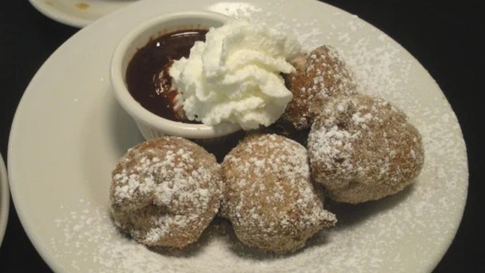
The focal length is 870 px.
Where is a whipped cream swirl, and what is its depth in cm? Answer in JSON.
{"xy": [236, 75], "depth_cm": 42.3}
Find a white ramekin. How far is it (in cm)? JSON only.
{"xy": [127, 53], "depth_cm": 45.2}
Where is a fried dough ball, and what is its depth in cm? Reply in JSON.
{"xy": [272, 194], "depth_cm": 39.7}
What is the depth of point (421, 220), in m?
0.404
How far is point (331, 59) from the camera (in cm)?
43.8
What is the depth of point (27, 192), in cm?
40.4
